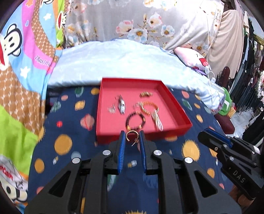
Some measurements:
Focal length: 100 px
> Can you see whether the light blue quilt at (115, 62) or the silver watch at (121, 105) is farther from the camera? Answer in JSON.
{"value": "light blue quilt"}
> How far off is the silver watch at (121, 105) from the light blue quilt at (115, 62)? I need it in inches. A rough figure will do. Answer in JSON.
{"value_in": 12}
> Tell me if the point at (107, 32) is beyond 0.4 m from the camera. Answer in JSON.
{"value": true}
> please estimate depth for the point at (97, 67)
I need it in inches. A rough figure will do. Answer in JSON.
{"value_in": 17}
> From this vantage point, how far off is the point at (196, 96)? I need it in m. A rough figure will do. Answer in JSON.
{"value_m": 0.47}
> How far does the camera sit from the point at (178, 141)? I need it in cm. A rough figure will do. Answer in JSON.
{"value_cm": 25}
